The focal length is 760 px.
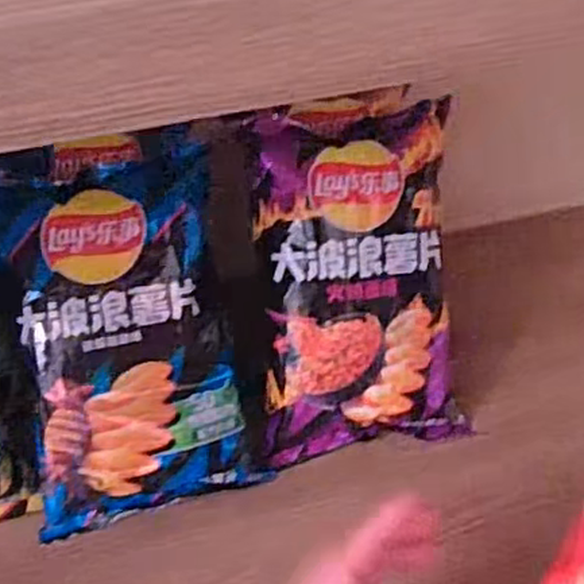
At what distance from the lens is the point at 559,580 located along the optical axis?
0.330 metres

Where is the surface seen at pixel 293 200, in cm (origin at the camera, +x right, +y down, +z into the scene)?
(0.1, -5.1, 42.0)

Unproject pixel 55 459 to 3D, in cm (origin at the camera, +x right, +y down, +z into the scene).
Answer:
(-12.7, 9.0, 41.0)

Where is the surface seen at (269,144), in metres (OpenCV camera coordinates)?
(-0.013, -0.082, 0.424)

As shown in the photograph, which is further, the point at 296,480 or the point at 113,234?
the point at 296,480

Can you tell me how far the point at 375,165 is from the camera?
0.426 metres

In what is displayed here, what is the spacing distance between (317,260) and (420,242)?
0.205ft

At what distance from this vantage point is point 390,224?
0.427m

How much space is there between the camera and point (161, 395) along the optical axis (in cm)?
42.0

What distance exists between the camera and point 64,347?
1.313ft

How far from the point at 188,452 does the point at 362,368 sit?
10.8cm

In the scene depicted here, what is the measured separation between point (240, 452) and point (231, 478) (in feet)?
0.050

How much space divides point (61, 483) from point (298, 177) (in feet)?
0.696

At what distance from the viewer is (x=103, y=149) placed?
44.6 centimetres

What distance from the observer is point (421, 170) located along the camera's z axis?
0.431 meters

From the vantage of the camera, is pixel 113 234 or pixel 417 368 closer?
pixel 113 234

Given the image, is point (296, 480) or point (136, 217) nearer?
point (136, 217)

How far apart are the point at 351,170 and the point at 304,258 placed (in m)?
0.056

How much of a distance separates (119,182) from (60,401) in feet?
0.395

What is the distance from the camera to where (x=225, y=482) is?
42.9 cm

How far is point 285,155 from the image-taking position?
421mm
